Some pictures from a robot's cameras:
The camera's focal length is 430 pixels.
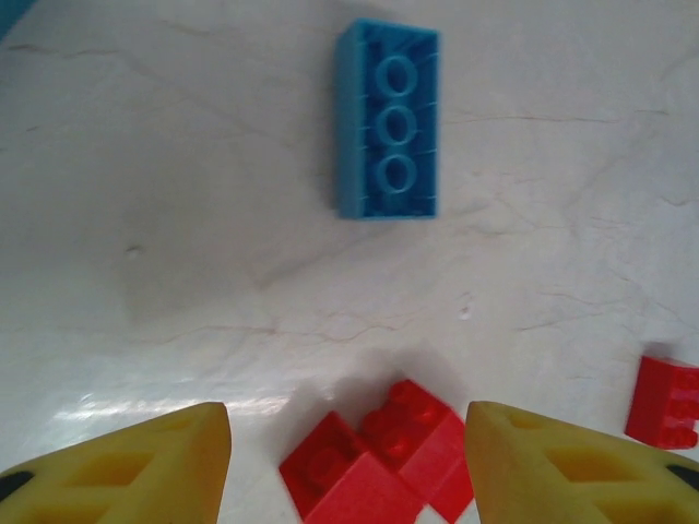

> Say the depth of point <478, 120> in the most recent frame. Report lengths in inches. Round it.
7 in
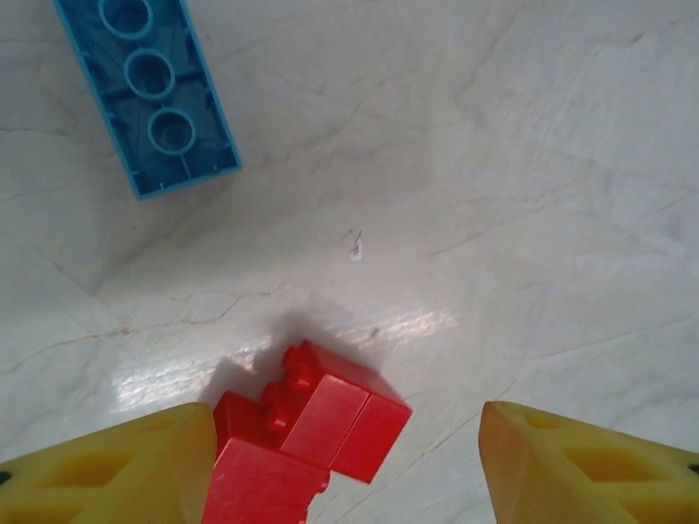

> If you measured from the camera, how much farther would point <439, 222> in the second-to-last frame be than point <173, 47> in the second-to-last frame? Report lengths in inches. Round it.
2 in
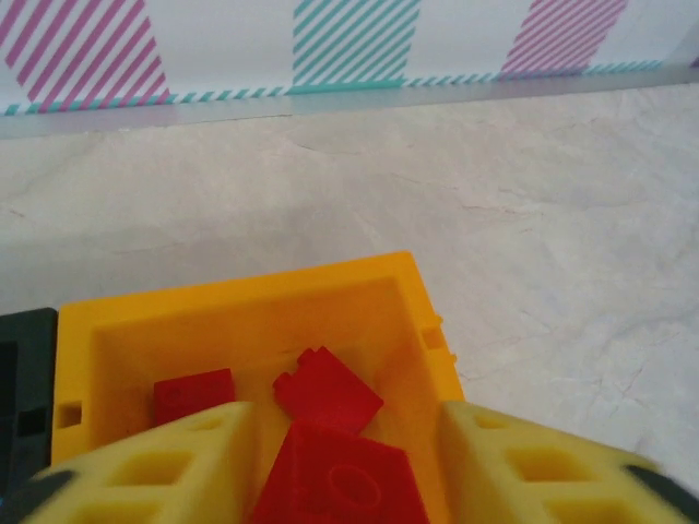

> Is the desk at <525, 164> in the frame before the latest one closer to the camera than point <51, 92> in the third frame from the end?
no
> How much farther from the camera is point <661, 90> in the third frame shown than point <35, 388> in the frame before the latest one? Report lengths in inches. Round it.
8 in
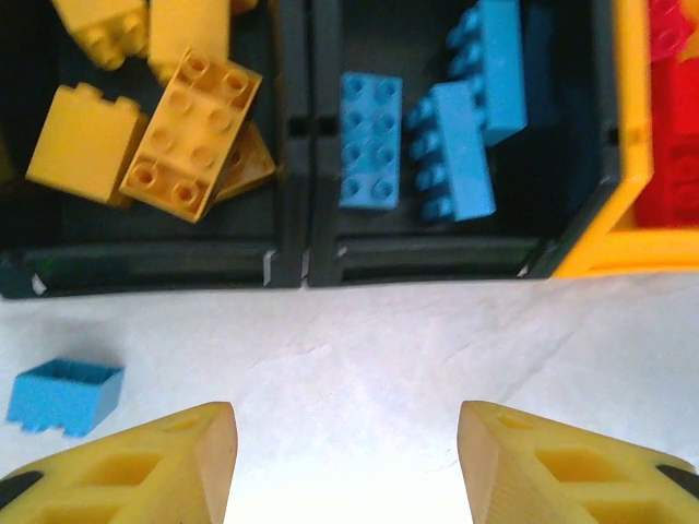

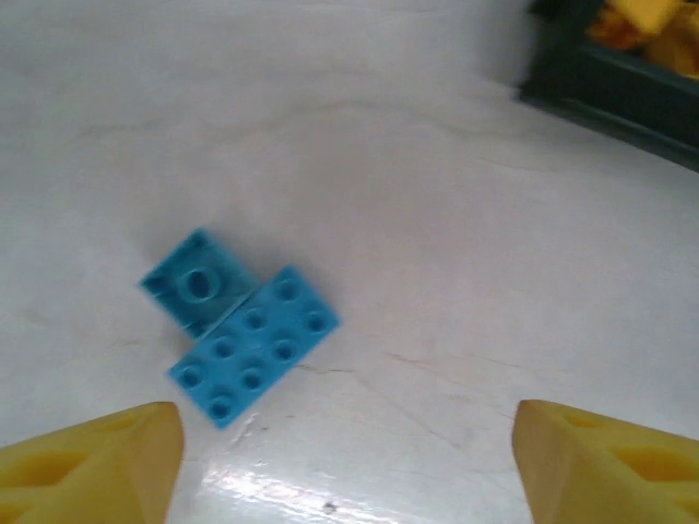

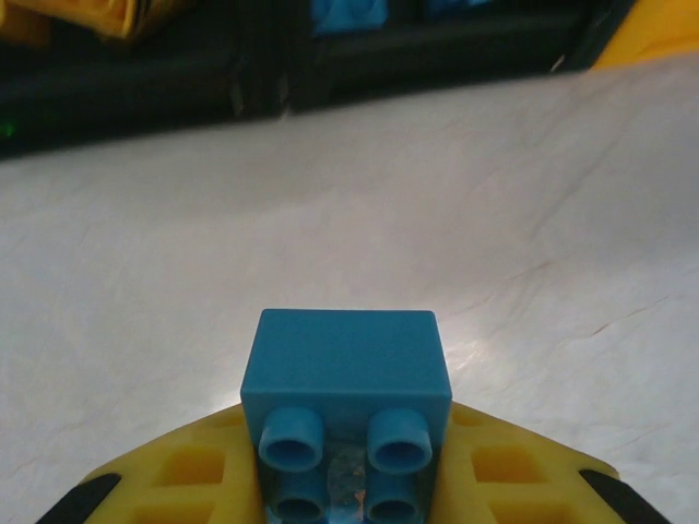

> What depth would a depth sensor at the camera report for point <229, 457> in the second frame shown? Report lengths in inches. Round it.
5 in
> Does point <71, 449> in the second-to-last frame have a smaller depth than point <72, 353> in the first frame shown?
yes
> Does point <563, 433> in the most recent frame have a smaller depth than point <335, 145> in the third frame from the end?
no
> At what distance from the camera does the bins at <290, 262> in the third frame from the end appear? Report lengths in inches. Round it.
7 in
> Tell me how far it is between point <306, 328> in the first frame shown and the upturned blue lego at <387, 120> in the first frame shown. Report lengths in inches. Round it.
3 in
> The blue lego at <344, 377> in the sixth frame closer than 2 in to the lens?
no
